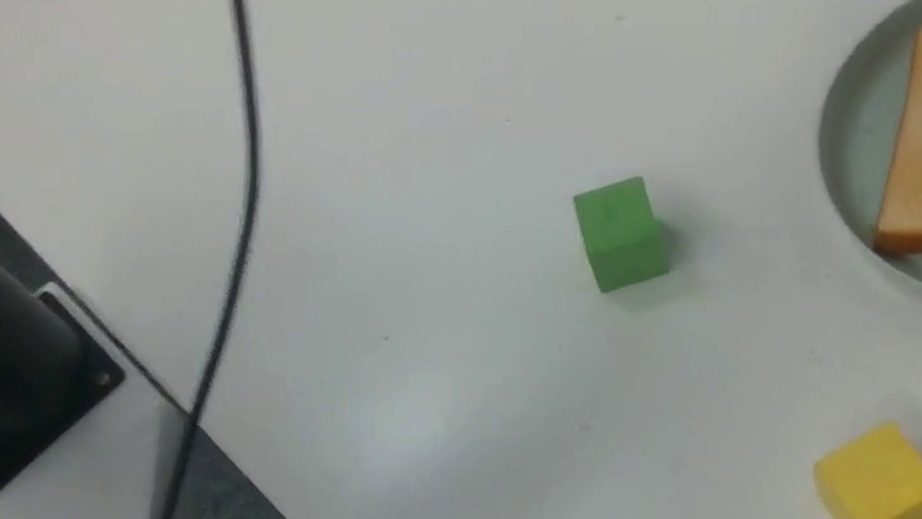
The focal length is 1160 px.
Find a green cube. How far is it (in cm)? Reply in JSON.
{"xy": [620, 234], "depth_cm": 52.9}
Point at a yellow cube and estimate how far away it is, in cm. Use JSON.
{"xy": [878, 490], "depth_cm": 44.9}
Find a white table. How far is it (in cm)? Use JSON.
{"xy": [461, 434], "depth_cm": 55.0}
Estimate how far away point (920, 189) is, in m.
0.499
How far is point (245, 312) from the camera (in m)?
0.617
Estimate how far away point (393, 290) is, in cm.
59.8
